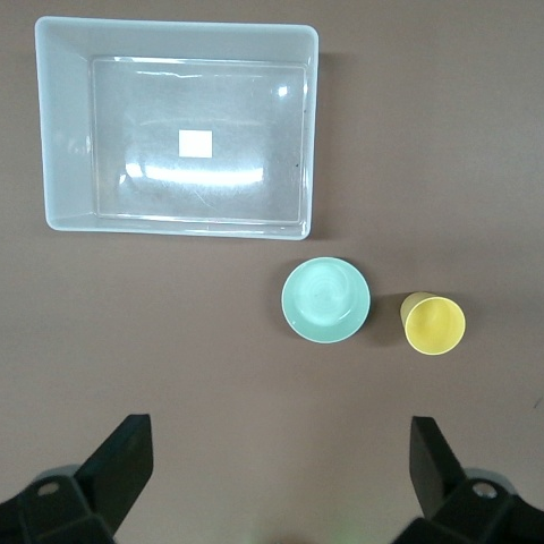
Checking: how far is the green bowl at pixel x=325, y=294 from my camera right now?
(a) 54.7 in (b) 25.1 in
(b)

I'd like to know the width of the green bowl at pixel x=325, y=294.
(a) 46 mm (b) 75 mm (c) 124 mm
(c)

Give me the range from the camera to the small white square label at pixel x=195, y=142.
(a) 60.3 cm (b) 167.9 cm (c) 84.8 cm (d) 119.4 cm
(a)

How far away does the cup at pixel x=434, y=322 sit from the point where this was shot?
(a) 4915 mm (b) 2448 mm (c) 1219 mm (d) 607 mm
(d)

